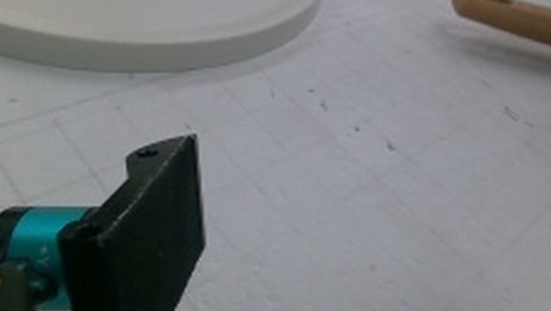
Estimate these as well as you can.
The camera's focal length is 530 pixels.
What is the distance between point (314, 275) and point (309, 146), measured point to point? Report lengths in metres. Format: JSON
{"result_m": 0.055}
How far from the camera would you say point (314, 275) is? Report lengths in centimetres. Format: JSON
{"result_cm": 15.4}
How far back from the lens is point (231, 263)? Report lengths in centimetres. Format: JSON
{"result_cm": 15.2}
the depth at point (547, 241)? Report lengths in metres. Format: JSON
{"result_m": 0.185}
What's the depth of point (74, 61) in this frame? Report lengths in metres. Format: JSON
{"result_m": 0.196}
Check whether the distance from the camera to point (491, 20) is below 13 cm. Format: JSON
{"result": false}
